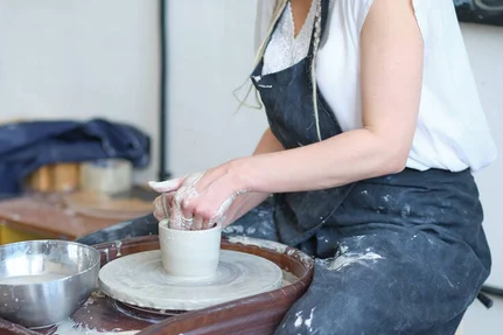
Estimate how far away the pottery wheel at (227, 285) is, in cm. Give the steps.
Edge pixels: (98, 279), (283, 279)
Actual size ≈ 28.8 cm
Apparent size = 283 − 98 = 185 px
Focal length ≈ 1490 px
Distance = focal length × actual size ÷ apparent size = 1490 × 28.8 ÷ 185 = 232.0 cm
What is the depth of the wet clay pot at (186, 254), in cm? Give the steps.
Edge pixels: (159, 249), (220, 249)
Actual size ≈ 9.5 cm
Apparent size = 220 − 159 = 61 px
Distance = focal length × actual size ÷ apparent size = 1490 × 9.5 ÷ 61 = 232.0 cm
